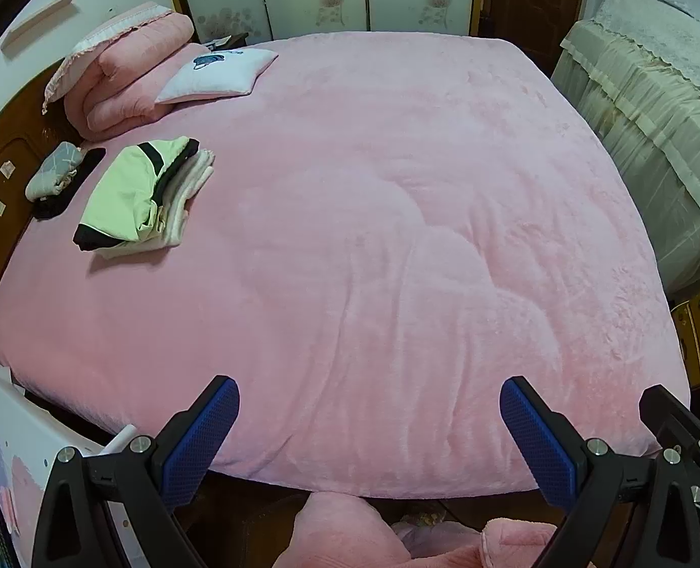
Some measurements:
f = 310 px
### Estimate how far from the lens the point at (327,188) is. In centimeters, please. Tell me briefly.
I'd estimate 55.8 centimetres.

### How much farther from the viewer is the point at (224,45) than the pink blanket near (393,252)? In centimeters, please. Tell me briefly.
88.7 centimetres behind.

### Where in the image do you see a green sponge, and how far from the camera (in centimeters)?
I'd need a view that shows the green sponge, and this one doesn't.

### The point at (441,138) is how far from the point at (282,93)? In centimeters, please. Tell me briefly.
Approximately 53.3 centimetres.

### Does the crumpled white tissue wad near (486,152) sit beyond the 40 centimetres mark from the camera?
I can't tell, because I don't see any crumpled white tissue wad.

